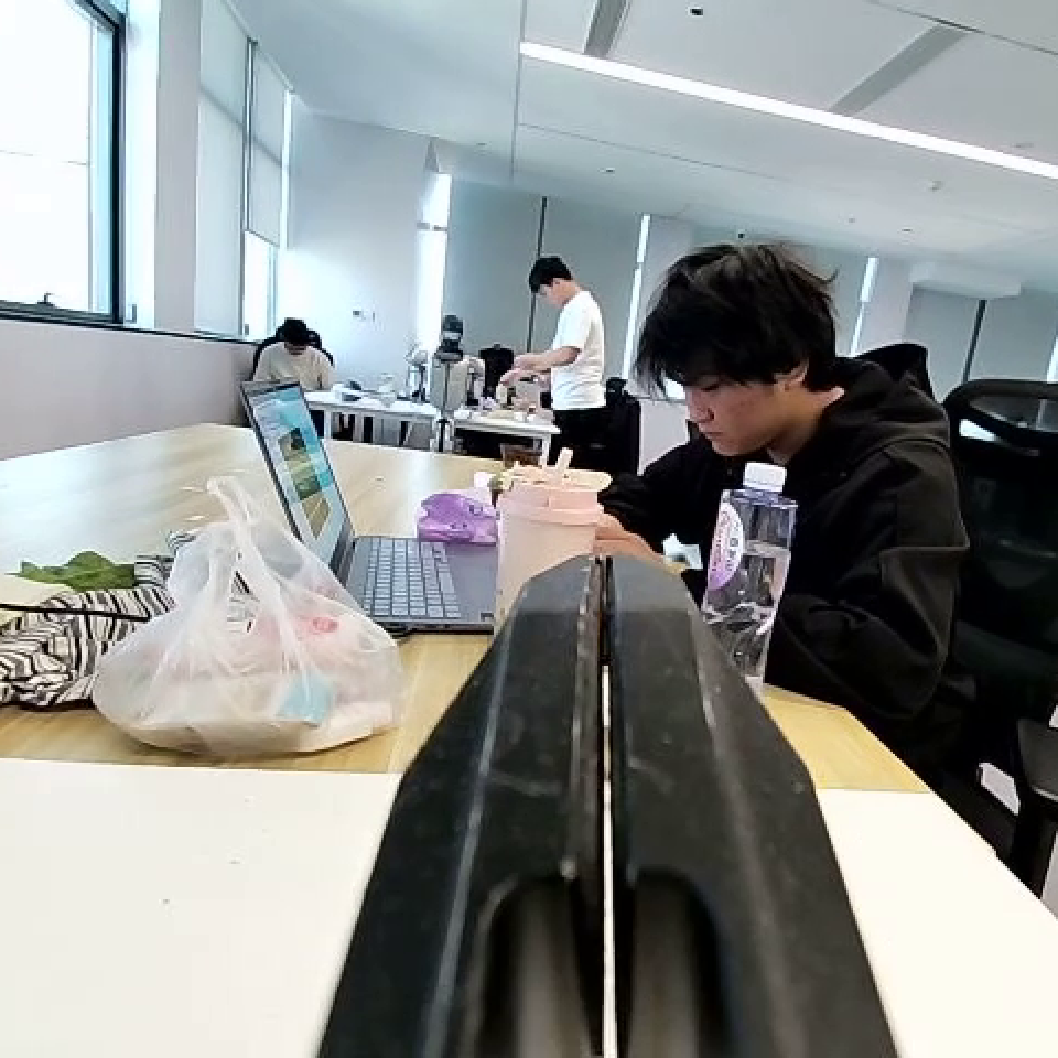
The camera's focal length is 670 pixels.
Q1. If the cup is nudged a bit to the right in the camera view, does the horizontal gap between it and the bottle at pixel [748, 563] shrink?
A1. Yes

Q2. To push the bottle at pixel [748, 563] toward the cup, which side of the bottle at pixel [748, 563] does my hand go on, left or right, from the camera's view?
A2. Right

